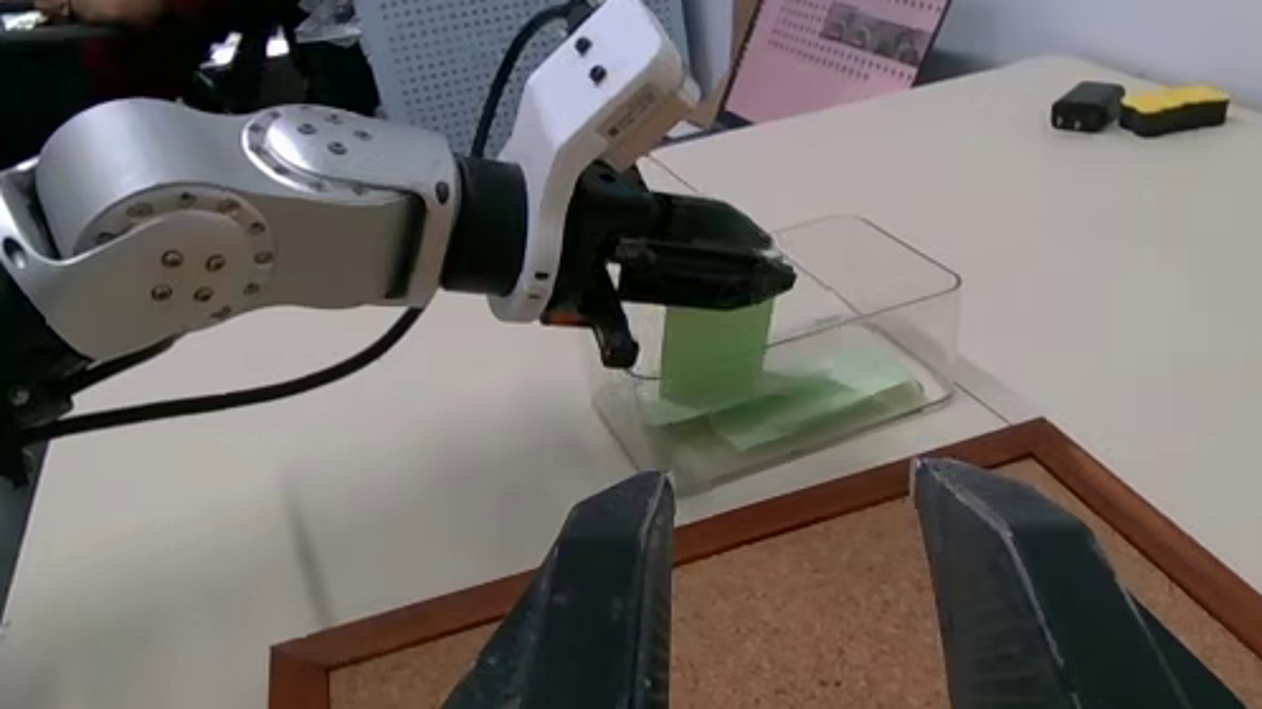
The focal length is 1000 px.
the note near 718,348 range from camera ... 40 centimeters
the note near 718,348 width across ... 4 centimeters
